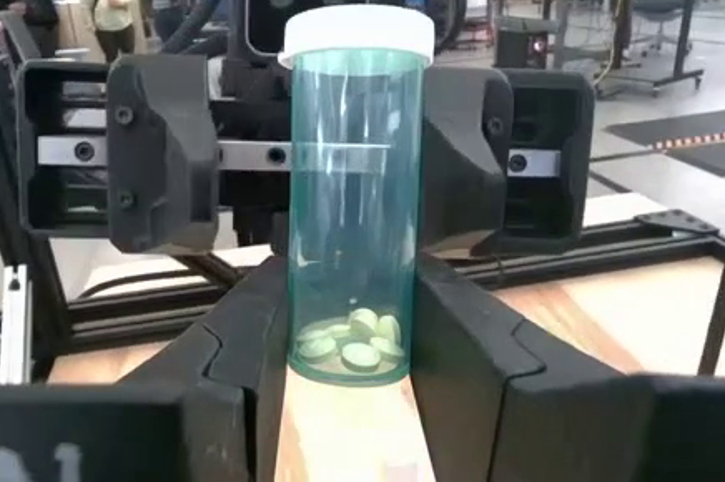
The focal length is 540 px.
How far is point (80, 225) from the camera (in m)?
0.178
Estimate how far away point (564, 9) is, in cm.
474.5
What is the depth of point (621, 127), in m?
3.618
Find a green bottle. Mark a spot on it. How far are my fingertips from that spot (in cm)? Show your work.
Where the fingertips would meet: at (341, 276), depth ~ 10.9 cm
Green bottle: at (356, 200), depth ~ 9.0 cm
Forward = object depth - fingertip depth = 9.0 - 10.9 = -1.9 cm
Right of the fingertips ~ 0.1 cm
Down from the fingertips ~ -1.6 cm
Total distance = sqrt(forward**2 + right**2 + down**2) = sqrt((-1.9)**2 + 0.1**2 + (-1.6)**2) = 2.5 cm
